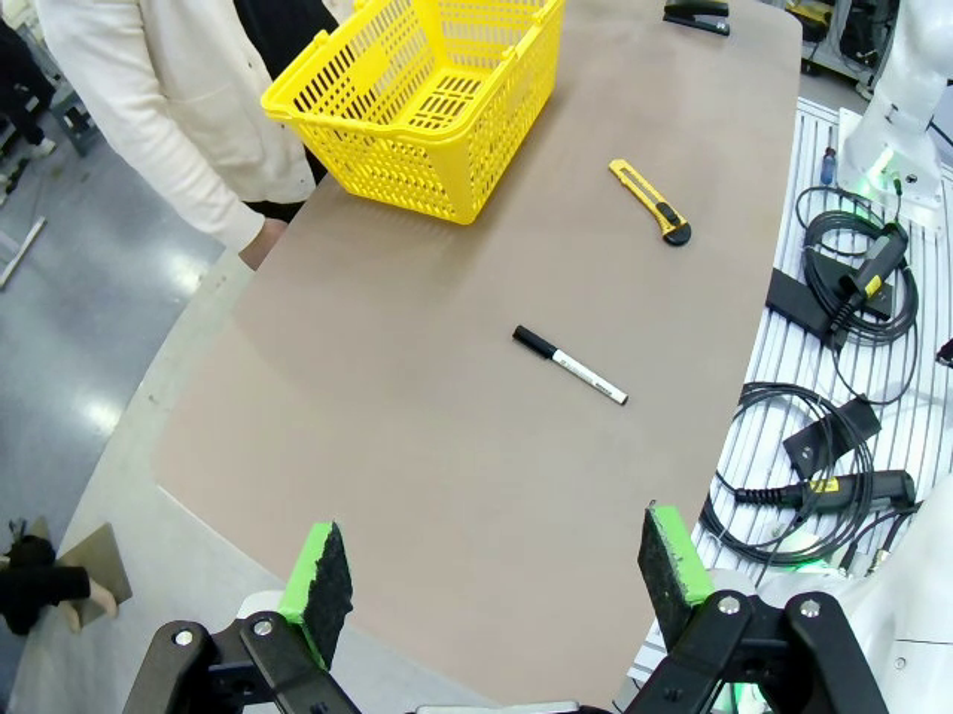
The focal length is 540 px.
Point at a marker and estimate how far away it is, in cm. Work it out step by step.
Location: (524, 335)
Endpoints: (515, 330), (625, 401)
Span in pixels = sqrt((625 - 515)**2 + (401 - 330)**2) = 131 px
True span ~ 13.5 cm
Distance = focal length * true span / span in pixels = 540 * 13.5 / 131 = 55.6 cm
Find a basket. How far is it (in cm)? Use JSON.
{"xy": [419, 100], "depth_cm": 73.1}
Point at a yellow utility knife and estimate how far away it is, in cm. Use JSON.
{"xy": [676, 231], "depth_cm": 57.9}
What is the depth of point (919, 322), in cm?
63.4
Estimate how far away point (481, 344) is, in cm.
57.3
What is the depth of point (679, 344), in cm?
53.8
